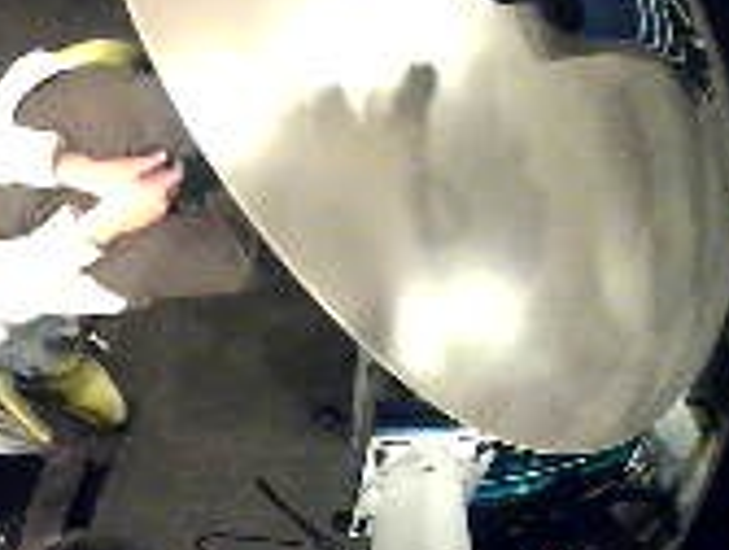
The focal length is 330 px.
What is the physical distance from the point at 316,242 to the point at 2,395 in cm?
122.3

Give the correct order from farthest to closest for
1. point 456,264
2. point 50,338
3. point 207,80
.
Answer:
1. point 50,338
2. point 456,264
3. point 207,80

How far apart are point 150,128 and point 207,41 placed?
1.073 ft

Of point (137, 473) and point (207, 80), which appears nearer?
point (207, 80)

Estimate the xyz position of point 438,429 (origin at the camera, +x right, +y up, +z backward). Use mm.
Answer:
(81, -143, -324)

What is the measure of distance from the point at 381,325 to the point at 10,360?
45.84 inches

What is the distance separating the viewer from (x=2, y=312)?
265 millimetres

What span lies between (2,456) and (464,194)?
1344 millimetres

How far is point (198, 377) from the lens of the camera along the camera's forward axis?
115.1cm

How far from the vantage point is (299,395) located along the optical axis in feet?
4.018

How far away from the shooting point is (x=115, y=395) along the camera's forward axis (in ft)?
3.595

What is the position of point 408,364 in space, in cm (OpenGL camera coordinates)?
(3.0, -5.7, -22.7)

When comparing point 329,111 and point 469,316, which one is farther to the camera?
point 469,316

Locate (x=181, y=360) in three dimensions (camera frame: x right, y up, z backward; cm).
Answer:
(-66.6, -35.1, -111.5)

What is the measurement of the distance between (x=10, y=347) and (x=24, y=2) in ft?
4.606

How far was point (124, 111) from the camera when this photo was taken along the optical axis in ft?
1.127

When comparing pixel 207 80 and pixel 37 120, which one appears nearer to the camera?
pixel 207 80

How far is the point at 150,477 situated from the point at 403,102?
6.425ft

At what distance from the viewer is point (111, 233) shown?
0.347 meters

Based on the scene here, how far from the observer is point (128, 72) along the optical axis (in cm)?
35.0

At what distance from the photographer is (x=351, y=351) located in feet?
3.909

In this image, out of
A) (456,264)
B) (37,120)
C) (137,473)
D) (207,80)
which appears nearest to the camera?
(207,80)

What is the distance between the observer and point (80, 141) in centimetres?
31.2
